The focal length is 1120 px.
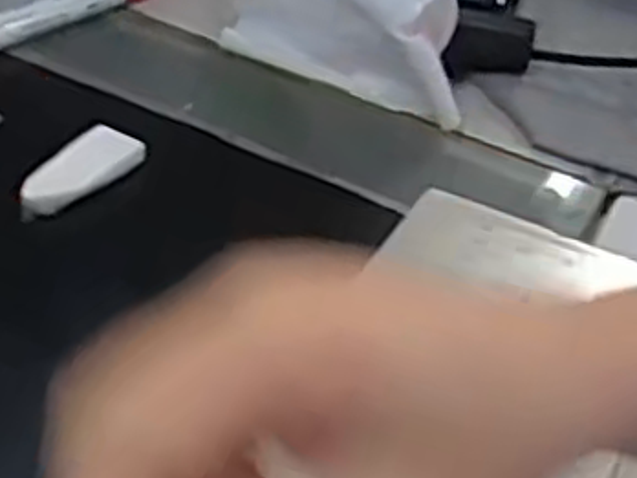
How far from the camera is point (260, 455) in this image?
0.713 feet

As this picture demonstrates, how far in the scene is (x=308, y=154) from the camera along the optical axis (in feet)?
1.65

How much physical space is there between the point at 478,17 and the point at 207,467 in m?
0.38

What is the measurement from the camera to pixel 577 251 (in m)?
0.45

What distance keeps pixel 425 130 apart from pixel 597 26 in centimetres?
16.2

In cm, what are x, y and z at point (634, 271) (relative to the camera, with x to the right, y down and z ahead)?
(12.6, 1.3, 44.3)

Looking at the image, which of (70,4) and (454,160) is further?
(70,4)

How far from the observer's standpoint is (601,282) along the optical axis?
0.44 meters

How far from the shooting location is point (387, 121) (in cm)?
53.1

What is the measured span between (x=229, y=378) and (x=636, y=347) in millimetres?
83

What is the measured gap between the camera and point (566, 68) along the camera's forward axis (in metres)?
0.56

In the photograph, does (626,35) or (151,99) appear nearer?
(151,99)

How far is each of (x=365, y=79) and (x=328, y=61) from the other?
2.3 cm

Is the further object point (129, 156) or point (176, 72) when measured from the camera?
point (176, 72)

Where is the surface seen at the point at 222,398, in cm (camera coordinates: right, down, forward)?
(-1.9, 3.1, 22.0)

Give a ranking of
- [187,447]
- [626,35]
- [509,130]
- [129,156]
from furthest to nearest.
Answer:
1. [626,35]
2. [509,130]
3. [129,156]
4. [187,447]

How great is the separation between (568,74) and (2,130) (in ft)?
0.90

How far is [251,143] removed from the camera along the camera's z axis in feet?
1.67

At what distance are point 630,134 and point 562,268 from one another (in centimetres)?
12.3

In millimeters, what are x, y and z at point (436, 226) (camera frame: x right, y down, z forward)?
(49, -5, 460)

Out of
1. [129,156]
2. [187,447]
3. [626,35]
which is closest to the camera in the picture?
[187,447]

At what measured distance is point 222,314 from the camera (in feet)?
0.76

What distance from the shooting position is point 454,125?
53.5 centimetres
